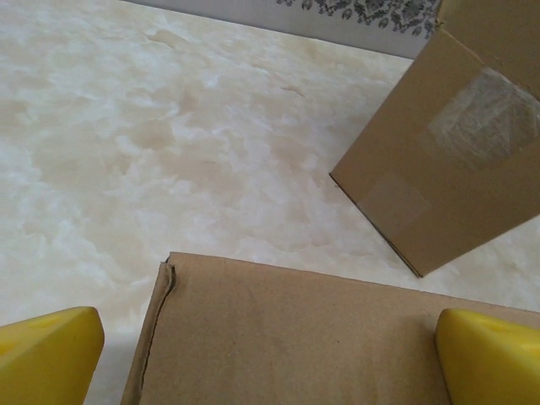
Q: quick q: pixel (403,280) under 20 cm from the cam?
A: no
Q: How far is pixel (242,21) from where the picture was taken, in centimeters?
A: Roughly 42.8 cm.
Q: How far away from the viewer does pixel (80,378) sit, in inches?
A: Looks like 3.4 in.
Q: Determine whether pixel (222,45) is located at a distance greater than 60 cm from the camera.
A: no
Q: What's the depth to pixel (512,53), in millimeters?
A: Somewhere near 179 mm.
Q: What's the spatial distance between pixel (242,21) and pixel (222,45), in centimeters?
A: Roughly 6.2 cm in a straight line.
